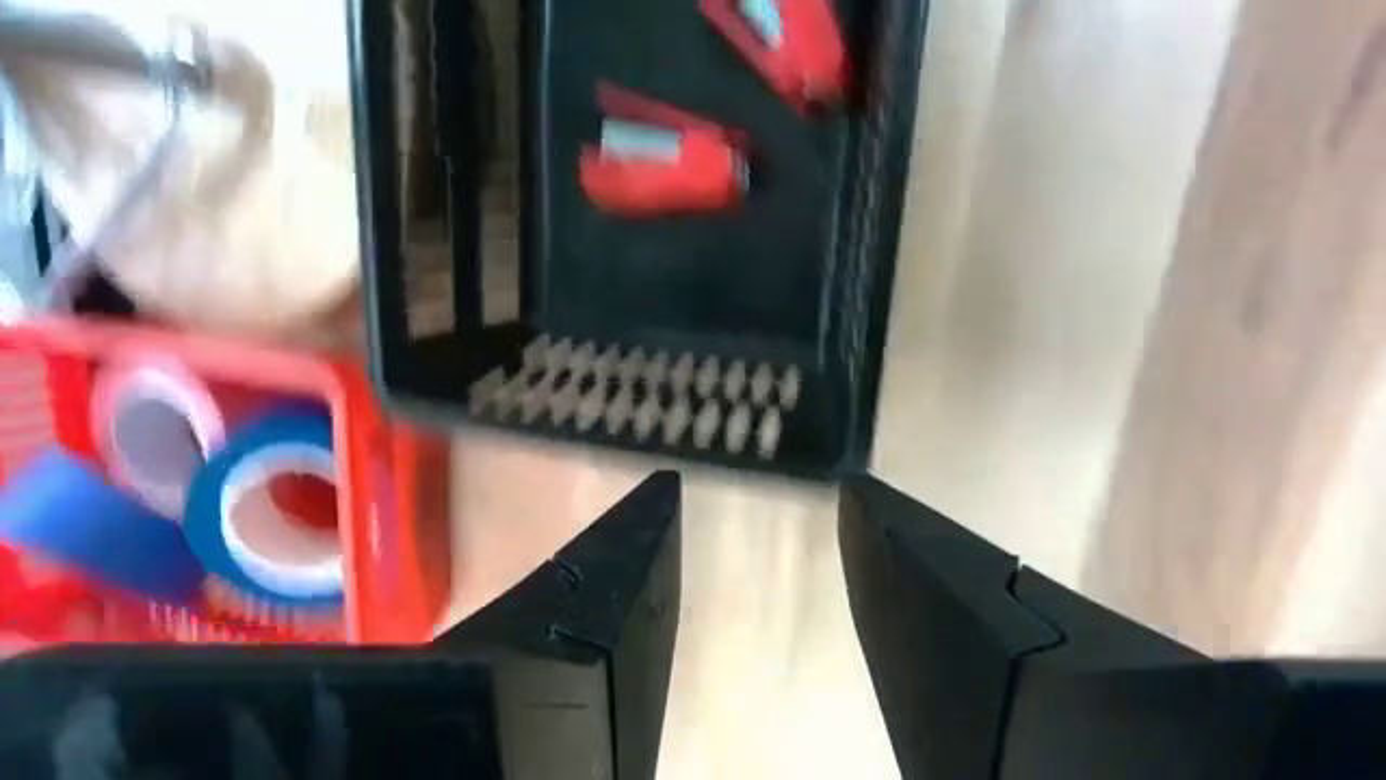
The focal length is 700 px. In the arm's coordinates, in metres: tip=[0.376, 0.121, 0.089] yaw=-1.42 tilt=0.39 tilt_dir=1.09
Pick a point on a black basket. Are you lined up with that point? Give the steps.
Black basket: pixel (648, 239)
Where the gripper would land: (794, 481)
Gap right in the picture ≈ -0.047 m
Gap up in the picture ≈ 0.051 m
Picture right, in the arm's axes = (cos(yaw), sin(yaw)) = (cos(-1.42), sin(-1.42)) = (0.150, -0.989)
Picture up, in the arm's axes = (-sin(yaw), cos(yaw)) = (0.989, 0.150)
Move = gap right × picture right + gap up × picture up = -0.047 × (0.150, -0.989) + 0.051 × (0.989, 0.150) = (0.043, 0.054) m
Target = tip + move = (0.376, 0.121) + (0.043, 0.054) = (0.419, 0.175) m
Length of the move = √(0.043² + 0.054²) = 0.069 m
Lined up (within 0.02 m)? 0.069 ≥ 0.02, so no
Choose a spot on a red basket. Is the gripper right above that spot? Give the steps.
Red basket: pixel (382, 566)
Where the gripper would land: (794, 481)
Gap right in the picture ≈ -0.111 m
Gap up in the picture ≈ -0.034 m
Picture right, in the arm's axes = (cos(yaw), sin(yaw)) = (cos(-1.42), sin(-1.42)) = (0.150, -0.989)
Picture up, in the arm's axes = (-sin(yaw), cos(yaw)) = (0.989, 0.150)
Move = gap right × picture right + gap up × picture up = -0.111 × (0.150, -0.989) + (-0.034) × (0.989, 0.150) = (-0.050, 0.105) m
Target = tip + move = (0.376, 0.121) + (-0.050, 0.105) = (0.326, 0.226) m
Length of the move = √((-0.050)² + 0.105²) = 0.116 m
Lined up (within 0.02 m)? 0.116 ≥ 0.02, so no
